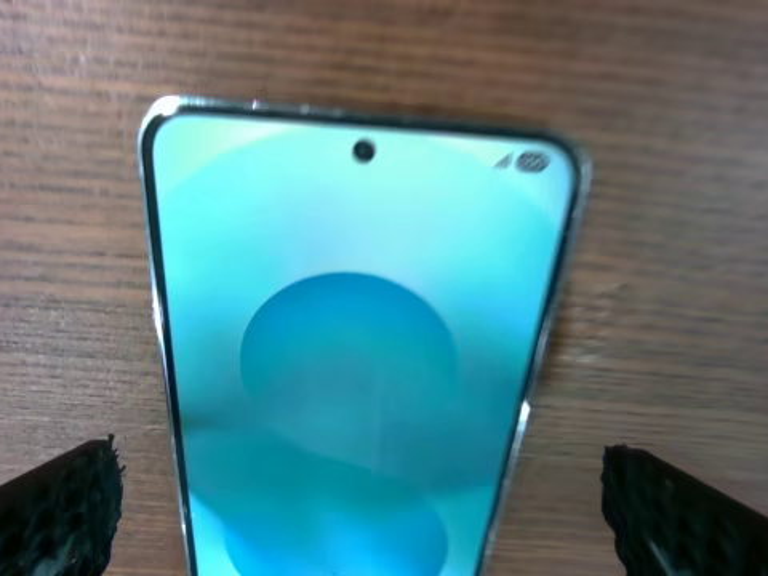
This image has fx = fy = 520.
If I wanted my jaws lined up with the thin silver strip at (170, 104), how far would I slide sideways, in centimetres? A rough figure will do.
3cm left.
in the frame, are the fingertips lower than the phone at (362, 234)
Yes.
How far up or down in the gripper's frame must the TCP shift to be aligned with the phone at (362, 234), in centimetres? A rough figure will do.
4cm up.
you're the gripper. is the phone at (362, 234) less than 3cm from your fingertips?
No.
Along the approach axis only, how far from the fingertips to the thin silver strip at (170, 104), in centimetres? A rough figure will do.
Approximately 2cm.
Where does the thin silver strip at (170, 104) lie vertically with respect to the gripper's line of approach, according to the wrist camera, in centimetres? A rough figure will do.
6cm up.
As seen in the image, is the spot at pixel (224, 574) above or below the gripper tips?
Below.
